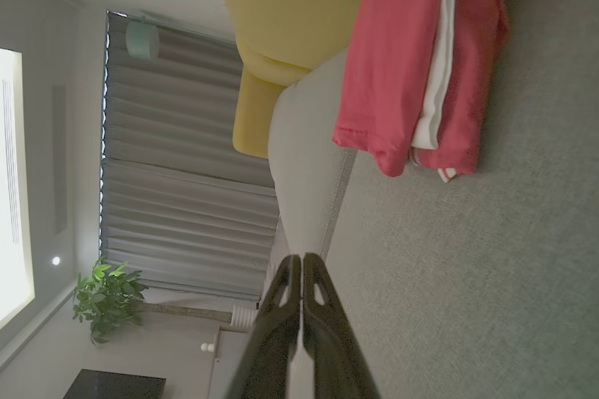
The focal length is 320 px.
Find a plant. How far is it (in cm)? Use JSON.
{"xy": [106, 292], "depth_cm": 320.1}
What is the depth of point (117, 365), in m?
2.938
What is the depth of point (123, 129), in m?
3.441
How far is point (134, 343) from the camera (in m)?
3.221
